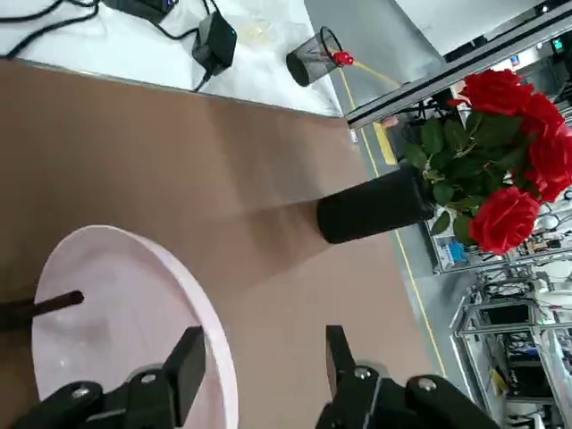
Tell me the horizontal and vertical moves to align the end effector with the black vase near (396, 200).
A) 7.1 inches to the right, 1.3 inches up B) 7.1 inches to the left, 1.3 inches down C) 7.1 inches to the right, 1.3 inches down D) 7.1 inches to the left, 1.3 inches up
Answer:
A
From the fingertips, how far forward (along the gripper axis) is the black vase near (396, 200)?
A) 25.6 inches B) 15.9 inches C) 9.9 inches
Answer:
B
